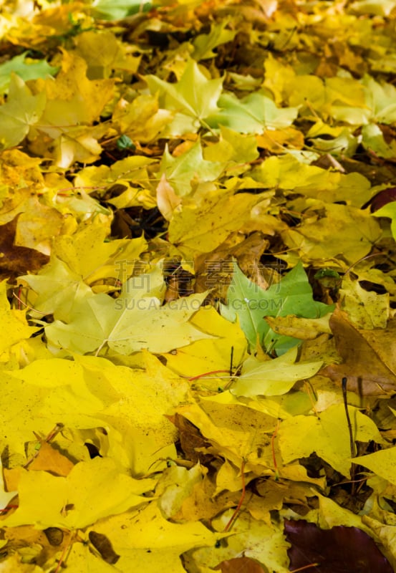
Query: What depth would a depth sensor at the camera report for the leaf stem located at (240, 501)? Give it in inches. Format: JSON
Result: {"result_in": 23.7}
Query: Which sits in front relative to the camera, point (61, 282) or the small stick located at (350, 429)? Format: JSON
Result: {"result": "small stick located at (350, 429)"}
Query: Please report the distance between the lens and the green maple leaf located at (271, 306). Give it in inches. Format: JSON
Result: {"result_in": 28.1}
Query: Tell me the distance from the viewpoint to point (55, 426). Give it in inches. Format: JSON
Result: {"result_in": 24.9}
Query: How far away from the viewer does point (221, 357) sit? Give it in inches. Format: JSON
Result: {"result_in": 26.5}
